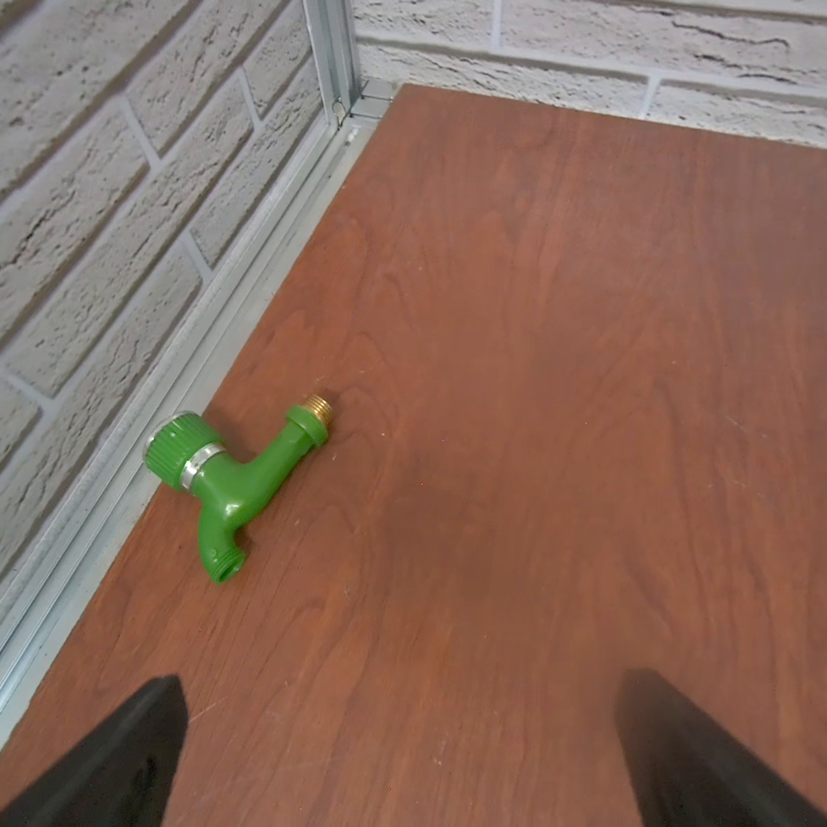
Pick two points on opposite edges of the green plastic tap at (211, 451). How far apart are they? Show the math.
Physical size: about 7.0 cm
Edges: (167, 422), (274, 493)
Apparent size = sqrt((274 - 167)^2 + (493 - 422)^2) = 128 px
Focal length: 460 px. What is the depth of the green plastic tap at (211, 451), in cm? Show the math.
Distance from the camera = focal length * physical size / apparent size = 460 * 7.0 / 128 = 25.2 cm
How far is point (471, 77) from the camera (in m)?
0.443
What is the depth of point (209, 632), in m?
0.243
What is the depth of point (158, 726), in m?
0.081
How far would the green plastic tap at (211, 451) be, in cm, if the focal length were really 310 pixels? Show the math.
Distance from the camera = focal length * physical size / apparent size = 310 * 7.0 / 128 = 17.0 cm
